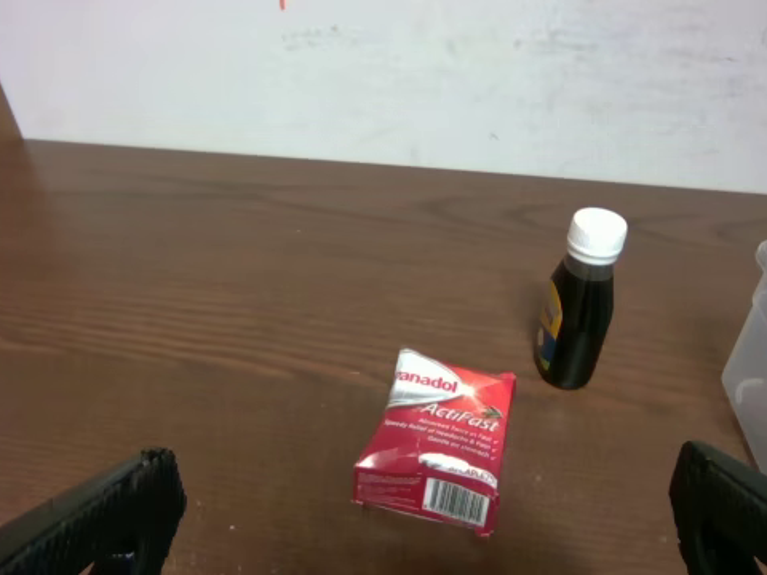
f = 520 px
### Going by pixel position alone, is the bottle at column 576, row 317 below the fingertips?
No.

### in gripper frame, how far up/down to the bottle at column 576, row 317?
It's 3 in down.

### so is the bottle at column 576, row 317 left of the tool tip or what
no

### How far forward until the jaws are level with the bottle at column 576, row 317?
7 in.

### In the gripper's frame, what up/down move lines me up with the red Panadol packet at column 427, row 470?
Shift 4 in down.

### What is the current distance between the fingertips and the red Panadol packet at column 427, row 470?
I'd put it at 6 in.

